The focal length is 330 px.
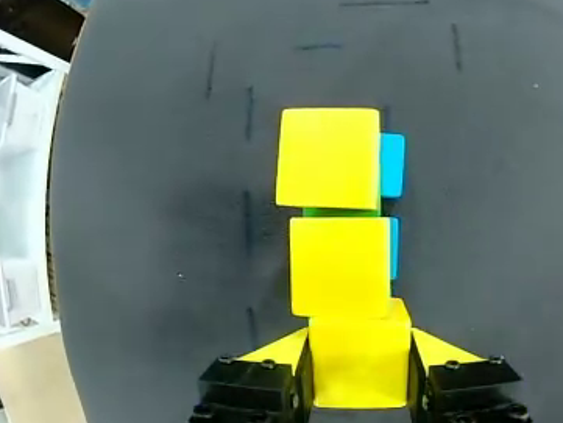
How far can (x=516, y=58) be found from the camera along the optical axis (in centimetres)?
15.1

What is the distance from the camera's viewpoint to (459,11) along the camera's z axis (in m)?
0.16

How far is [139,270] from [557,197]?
28.3cm

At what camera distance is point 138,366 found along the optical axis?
0.745ft

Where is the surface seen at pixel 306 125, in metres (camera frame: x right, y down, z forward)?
(0.007, -0.026, 0.099)

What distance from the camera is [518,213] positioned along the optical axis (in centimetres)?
15.1

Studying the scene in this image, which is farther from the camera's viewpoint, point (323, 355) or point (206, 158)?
point (206, 158)

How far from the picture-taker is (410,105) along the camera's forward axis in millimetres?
171

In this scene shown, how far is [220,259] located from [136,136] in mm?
114

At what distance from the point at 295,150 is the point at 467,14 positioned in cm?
16.8

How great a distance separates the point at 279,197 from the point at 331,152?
2.1cm

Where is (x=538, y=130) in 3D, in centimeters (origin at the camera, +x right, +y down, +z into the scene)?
(15.0, -5.0, 14.7)

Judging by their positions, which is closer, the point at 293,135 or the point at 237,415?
the point at 237,415

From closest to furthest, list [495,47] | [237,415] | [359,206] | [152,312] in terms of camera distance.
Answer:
[237,415], [359,206], [495,47], [152,312]

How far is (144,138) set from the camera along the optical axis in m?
0.23

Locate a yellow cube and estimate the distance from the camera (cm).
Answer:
(359, 356), 9.2 cm

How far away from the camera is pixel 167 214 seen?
21.7 centimetres

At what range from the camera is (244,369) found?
8.2 cm
